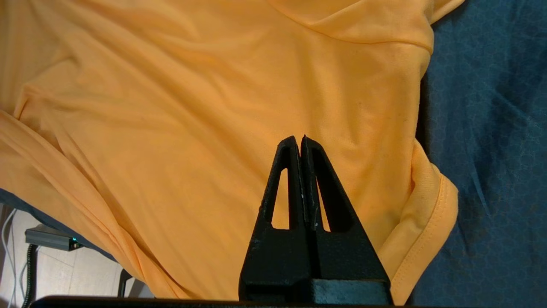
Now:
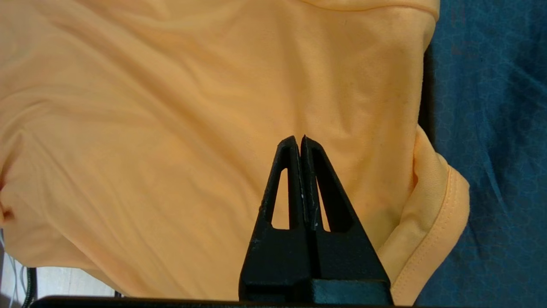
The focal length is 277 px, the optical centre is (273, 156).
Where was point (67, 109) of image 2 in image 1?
[102, 116]
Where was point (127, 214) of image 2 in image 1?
[153, 212]
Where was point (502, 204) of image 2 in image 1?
[486, 208]
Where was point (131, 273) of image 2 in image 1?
[152, 268]
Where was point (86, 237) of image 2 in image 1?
[113, 233]
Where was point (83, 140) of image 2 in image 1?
[115, 144]
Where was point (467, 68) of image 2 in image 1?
[457, 93]
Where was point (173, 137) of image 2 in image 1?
[199, 144]
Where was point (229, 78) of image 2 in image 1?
[252, 94]
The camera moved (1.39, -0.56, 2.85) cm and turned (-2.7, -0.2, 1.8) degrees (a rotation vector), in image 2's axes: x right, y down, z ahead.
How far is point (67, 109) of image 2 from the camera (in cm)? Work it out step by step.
Match in image 1: (102, 116)
Lens distortion: small
With the camera's turn undone = (102, 116) rotated by (2.7, 0.2, -1.8) degrees = (101, 108)
Disparity in x = 101 − 67 = 34 px
Pixels from centre = 101 − 273 = -172 px
Depth = (focal length × move right − pixels from centre × move ahead) ÷ disparity = (277 × 1.39 − (-172) × 2.85) ÷ 34 = (385.03 − (-490.2)) ÷ 34 = 875.23 ÷ 34 = 25.7 cm
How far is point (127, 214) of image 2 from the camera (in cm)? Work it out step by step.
Match in image 1: (153, 212)
Lens distortion: small
With the camera's turn undone = (153, 212) rotated by (2.7, 0.2, -1.8) degrees = (157, 202)
Disparity in x = 157 − 127 = 30 px
Pixels from centre = 157 − 273 = -116 px
Depth = (focal length × move right − pixels from centre × move ahead) ÷ disparity = (277 × 1.39 − (-116) × 2.85) ÷ 30 = (385.03 − (-330.6)) ÷ 30 = 715.63 ÷ 30 = 23.9 cm
